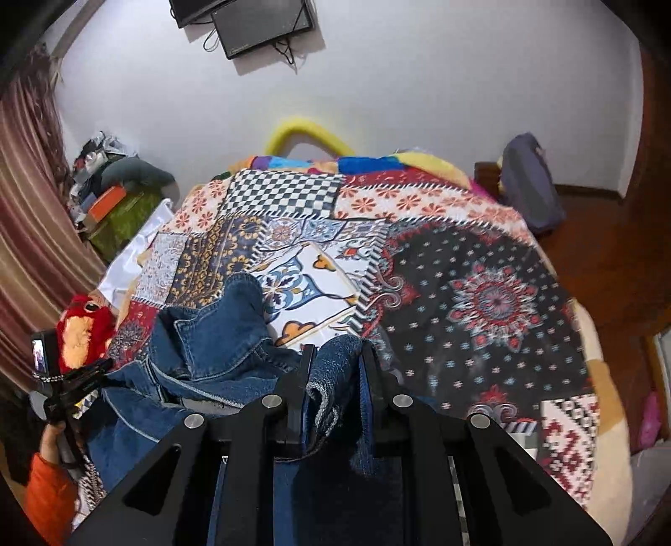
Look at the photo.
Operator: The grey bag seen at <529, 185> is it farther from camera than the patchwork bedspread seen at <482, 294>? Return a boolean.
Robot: true
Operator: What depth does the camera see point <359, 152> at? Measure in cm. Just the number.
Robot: 117.8
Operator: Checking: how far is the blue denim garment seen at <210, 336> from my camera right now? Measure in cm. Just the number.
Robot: 23.6
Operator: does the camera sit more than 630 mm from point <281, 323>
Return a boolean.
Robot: false
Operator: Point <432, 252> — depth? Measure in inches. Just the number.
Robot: 11.5
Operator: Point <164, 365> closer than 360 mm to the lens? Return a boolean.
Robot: true
